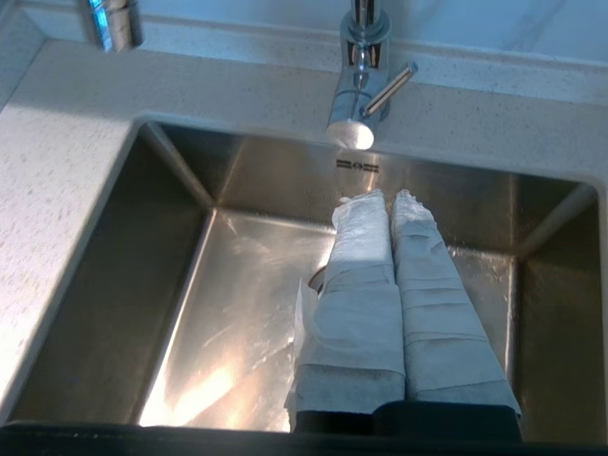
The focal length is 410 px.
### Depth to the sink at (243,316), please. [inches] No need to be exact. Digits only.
24

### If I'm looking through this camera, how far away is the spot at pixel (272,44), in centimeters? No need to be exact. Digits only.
46

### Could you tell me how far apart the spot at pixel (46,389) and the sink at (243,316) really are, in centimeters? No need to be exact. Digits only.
25

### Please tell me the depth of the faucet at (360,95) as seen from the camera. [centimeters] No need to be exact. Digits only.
35

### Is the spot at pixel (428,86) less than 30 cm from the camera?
No

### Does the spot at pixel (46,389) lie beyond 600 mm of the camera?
No

